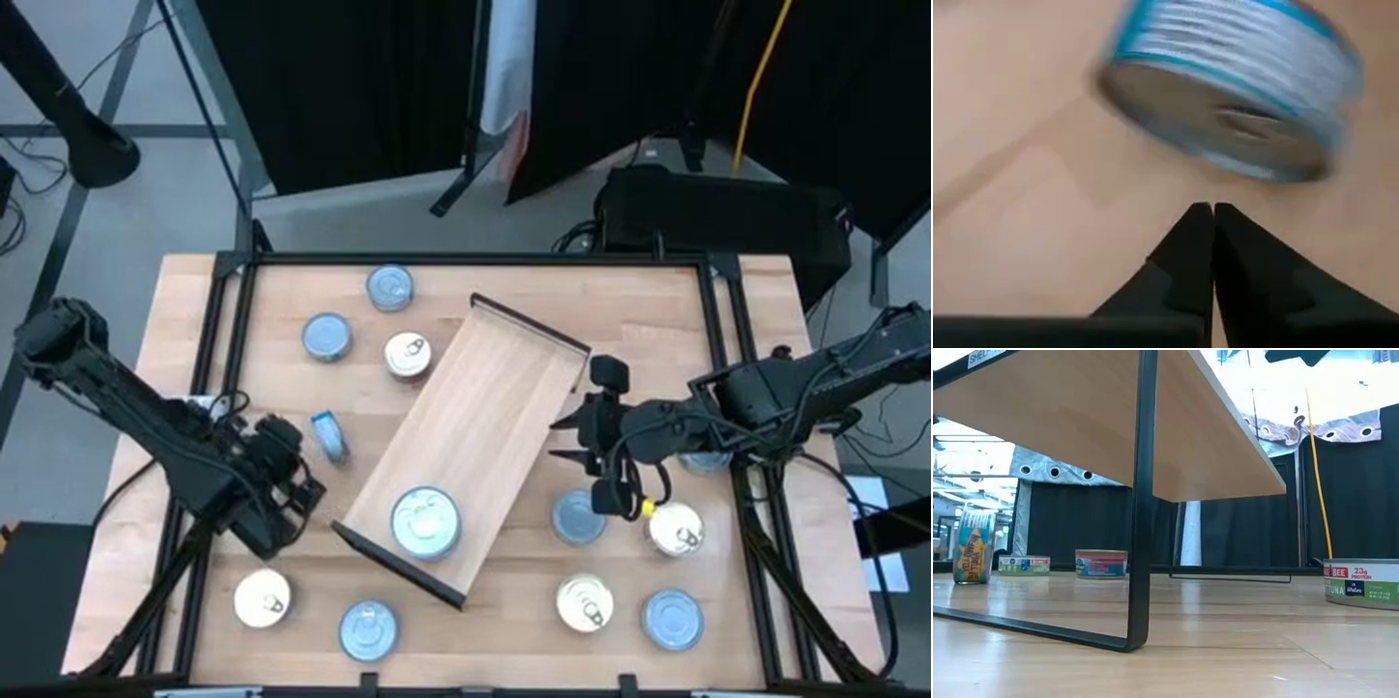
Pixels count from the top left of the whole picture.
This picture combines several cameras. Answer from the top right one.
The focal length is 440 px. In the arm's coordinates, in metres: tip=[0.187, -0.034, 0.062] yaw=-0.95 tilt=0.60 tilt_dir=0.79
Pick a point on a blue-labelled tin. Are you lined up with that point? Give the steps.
Blue-labelled tin: at (1231, 73)
Where the gripper would land if lowered vertically: (1210, 239)
Offset right in the picture: about 0.009 m
Offset up in the picture: about 0.039 m
Picture right, in the arm's axes = (cos(yaw), sin(yaw)) = (cos(-0.95), sin(-0.95)) = (0.582, -0.813)
Picture up, in the arm's axes = (-sin(yaw), cos(yaw)) = (0.813, 0.582)
Move = offset right * picture right + offset up * picture up = 0.009 * (0.582, -0.813) + 0.039 * (0.813, 0.582) = (0.037, 0.015) m
Target = tip + move = (0.187, -0.034) + (0.037, 0.015) = (0.224, -0.019) m
Distance to move = sqrt(0.037^2 + 0.015^2) = 0.040 m
Lined up (within 0.02 m)? 0.040 >= 0.02, so no
